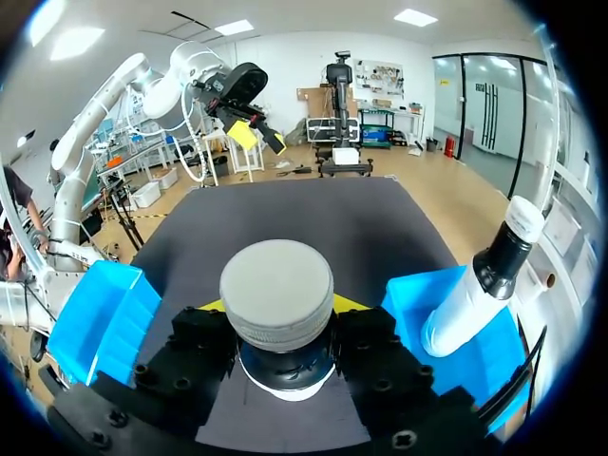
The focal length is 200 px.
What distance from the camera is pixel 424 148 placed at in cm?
334.1

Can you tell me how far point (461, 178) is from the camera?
88.75 inches

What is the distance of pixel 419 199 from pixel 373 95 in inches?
108.84

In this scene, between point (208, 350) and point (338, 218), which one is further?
point (338, 218)

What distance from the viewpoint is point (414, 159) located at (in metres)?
2.867

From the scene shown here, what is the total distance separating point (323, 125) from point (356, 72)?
1.499m

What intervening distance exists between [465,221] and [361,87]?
3.237 meters

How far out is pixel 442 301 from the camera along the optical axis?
0.218m

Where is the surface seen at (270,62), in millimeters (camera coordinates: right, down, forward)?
(-445, -3170, 3023)

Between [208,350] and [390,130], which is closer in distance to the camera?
[208,350]

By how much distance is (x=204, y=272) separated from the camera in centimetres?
32.5

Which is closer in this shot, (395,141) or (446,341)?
(446,341)

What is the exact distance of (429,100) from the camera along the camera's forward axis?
3088mm

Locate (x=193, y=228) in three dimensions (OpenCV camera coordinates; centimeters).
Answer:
(-23.6, 1.4, 43.7)

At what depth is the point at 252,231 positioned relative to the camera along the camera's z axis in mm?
412

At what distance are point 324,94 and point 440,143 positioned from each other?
2.797 m

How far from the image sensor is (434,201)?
183.3 centimetres
